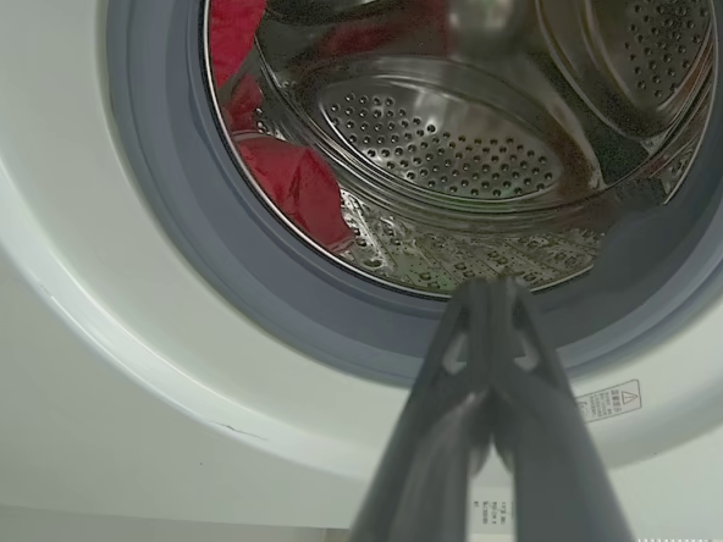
Could you estimate how far the point at 59,457 is from the camera? Answer: 502 mm
Which is at less depth: the point at 11,342 or the point at 592,352? Answer: The point at 592,352
Find the depth of the point at 259,485. Answer: 471 mm
